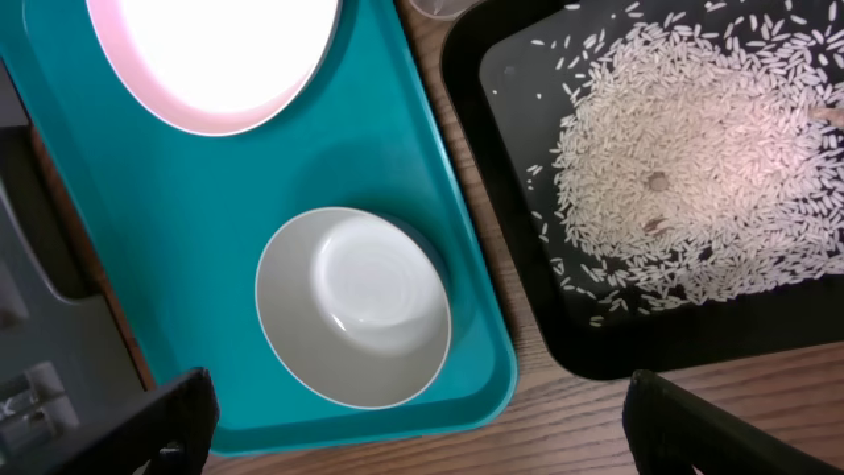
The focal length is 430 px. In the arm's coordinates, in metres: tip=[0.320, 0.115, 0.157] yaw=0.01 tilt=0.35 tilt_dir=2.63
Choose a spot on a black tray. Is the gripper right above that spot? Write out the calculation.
Black tray: at (786, 318)
Where the gripper would land: (502, 234)
Gap right in the picture ~ 0.133 m
Gap up in the picture ~ -0.028 m
Picture right, in the arm's axes = (cos(yaw), sin(yaw)) = (cos(0.01), sin(0.01)) = (1.000, 0.010)
Picture up, in the arm's axes = (-sin(yaw), cos(yaw)) = (-0.010, 1.000)
Move = gap right * picture right + gap up * picture up = 0.133 * (1.000, 0.010) + (-0.028) * (-0.010, 1.000) = (0.133, -0.027) m
Target = tip + move = (0.320, 0.115) + (0.133, -0.027) = (0.453, 0.088) m
Distance to move = sqrt(0.133**2 + (-0.027)**2) = 0.136 m
Lined up (within 0.02 m)? 0.136 >= 0.02, so no
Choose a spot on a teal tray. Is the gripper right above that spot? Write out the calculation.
Teal tray: at (186, 197)
Where the gripper would land: (502, 234)
Gap right in the picture ~ -0.236 m
Gap up in the picture ~ 0.003 m
Picture right, in the arm's axes = (cos(yaw), sin(yaw)) = (cos(0.01), sin(0.01)) = (1.000, 0.010)
Picture up, in the arm's axes = (-sin(yaw), cos(yaw)) = (-0.010, 1.000)
Move = gap right * picture right + gap up * picture up = -0.236 * (1.000, 0.010) + 0.003 * (-0.010, 1.000) = (-0.236, 0.001) m
Target = tip + move = (0.320, 0.115) + (-0.236, 0.001) = (0.084, 0.116) m
Distance to move = sqrt((-0.236)**2 + 0.001**2) = 0.236 m
Lined up (within 0.02 m)? 0.236 >= 0.02, so no
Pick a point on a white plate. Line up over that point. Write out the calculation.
White plate: at (215, 60)
Where the gripper would land: (502, 234)
Gap right in the picture ~ -0.190 m
Gap up in the picture ~ 0.097 m
Picture right, in the arm's axes = (cos(yaw), sin(yaw)) = (cos(0.01), sin(0.01)) = (1.000, 0.010)
Picture up, in the arm's axes = (-sin(yaw), cos(yaw)) = (-0.010, 1.000)
Move = gap right * picture right + gap up * picture up = -0.190 * (1.000, 0.010) + 0.097 * (-0.010, 1.000) = (-0.191, 0.095) m
Target = tip + move = (0.320, 0.115) + (-0.191, 0.095) = (0.129, 0.210) m
Distance to move = sqrt((-0.191)**2 + 0.095**2) = 0.213 m
Lined up to begin with (within 0.02 m)? 0.213 >= 0.02, so no
